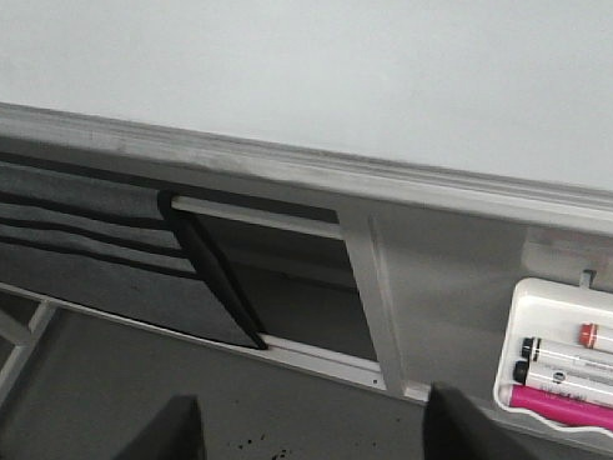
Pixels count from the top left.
(1) Relative to the gripper, is the marker at column 597, row 336 positioned on the left or the right in this image?
[A] right [B] left
Solution: [A] right
(2) Should the white tray at column 549, row 310 go left or right, in this view, to end up in line with the gripper?
[A] right [B] left
Solution: [B] left
(3) If the gripper moves 400mm forward, will its fingertips undershoot the white tray at column 549, row 310?
[A] Yes [B] No
Solution: [B] No
